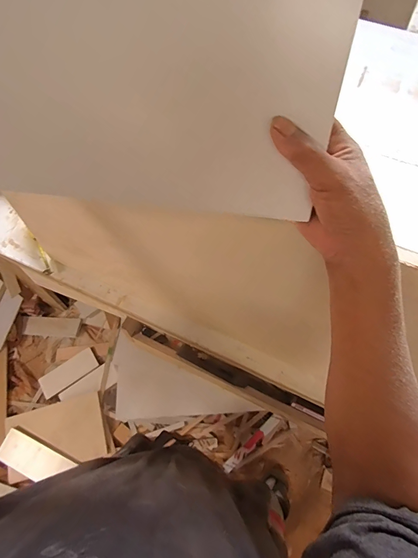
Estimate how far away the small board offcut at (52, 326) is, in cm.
143.0
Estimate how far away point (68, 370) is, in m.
1.334
